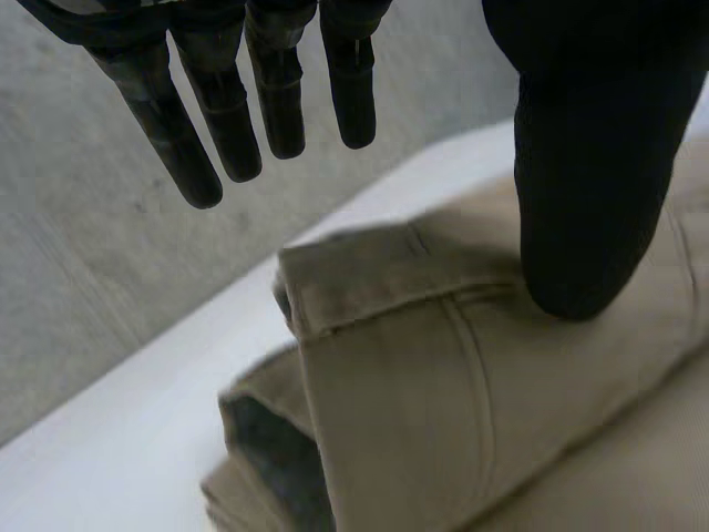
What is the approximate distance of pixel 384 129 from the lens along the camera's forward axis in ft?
2.685

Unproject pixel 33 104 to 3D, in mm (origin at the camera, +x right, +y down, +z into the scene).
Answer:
(-363, -186, 486)

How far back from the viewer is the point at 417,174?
715 mm

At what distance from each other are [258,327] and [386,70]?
1.981 feet

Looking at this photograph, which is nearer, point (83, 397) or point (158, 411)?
point (158, 411)

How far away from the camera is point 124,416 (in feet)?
1.291

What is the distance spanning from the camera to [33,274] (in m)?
0.485

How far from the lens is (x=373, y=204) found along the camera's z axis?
0.662 meters

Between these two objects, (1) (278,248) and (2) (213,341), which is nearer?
(2) (213,341)

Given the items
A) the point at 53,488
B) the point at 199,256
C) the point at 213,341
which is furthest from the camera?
the point at 199,256

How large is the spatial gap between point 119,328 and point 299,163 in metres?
0.359

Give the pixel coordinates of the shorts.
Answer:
(421, 410)

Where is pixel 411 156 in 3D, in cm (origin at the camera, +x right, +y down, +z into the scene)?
(11.1, -22.4, 86.3)

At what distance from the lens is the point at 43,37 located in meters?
0.492

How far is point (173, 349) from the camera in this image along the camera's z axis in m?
0.494

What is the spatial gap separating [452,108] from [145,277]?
716mm

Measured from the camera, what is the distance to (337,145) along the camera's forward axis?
74.9 centimetres

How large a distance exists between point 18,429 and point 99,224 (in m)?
0.243
